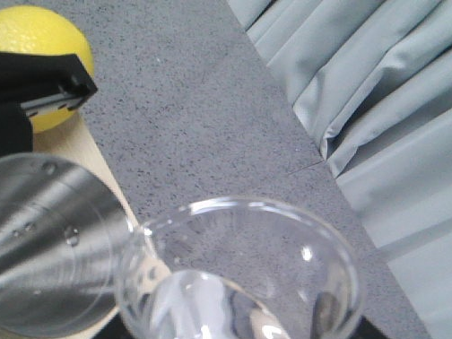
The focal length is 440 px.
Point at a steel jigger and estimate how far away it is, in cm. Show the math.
Position in the image: (37, 242)
Edge pixels: (16, 332), (55, 156)
Size in pixels = √((55 - 16)² + (332 - 156)²) = 180 px
True size ≈ 4.5 cm
Depth = focal length · true size / size in pixels = 440 · 4.5 / 180 = 11.0 cm
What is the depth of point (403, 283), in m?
0.567
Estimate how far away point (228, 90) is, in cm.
49.1
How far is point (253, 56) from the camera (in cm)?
57.1
